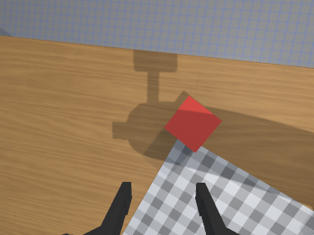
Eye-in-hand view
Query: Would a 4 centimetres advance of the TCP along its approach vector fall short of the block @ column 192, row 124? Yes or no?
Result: Yes.
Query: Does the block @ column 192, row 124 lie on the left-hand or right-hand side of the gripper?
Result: right
